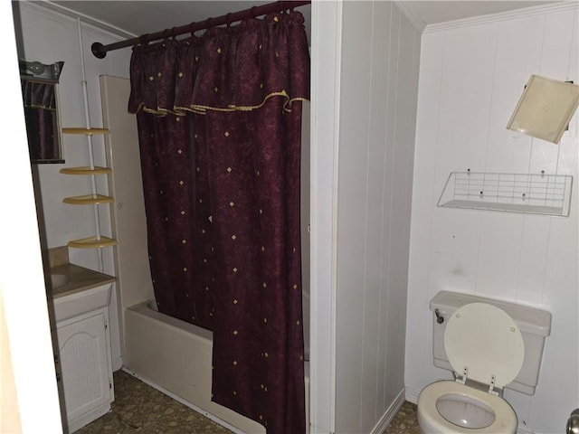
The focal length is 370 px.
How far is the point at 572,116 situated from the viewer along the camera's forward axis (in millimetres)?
1737

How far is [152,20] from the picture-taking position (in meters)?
2.17

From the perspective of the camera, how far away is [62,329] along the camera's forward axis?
1939mm

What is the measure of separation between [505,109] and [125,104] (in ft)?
7.49

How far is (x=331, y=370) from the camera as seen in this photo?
156cm

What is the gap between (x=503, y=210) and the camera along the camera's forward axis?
1.86 metres

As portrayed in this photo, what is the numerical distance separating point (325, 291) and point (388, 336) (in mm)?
767

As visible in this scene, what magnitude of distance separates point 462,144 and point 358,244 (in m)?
0.91

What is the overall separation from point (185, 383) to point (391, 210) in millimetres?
1621

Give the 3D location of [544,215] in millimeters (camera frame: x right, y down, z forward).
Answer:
(1273, -7, 1852)

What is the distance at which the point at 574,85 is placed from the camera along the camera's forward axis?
171 centimetres

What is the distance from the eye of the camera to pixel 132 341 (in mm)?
2523

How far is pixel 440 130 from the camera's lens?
6.81ft

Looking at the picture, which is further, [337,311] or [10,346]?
[337,311]

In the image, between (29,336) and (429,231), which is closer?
(29,336)

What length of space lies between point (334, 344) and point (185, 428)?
3.84 ft

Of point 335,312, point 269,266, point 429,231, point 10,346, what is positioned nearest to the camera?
point 10,346

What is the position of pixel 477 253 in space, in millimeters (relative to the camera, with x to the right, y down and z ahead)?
(1037, 202, 2047)

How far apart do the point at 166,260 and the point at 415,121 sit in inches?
71.9

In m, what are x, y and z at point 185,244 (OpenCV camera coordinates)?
(-0.67, 0.18, 2.39)

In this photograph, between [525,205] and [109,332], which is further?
[109,332]

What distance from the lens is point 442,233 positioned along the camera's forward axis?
2137 mm

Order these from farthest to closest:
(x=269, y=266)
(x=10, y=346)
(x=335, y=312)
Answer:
(x=269, y=266), (x=335, y=312), (x=10, y=346)
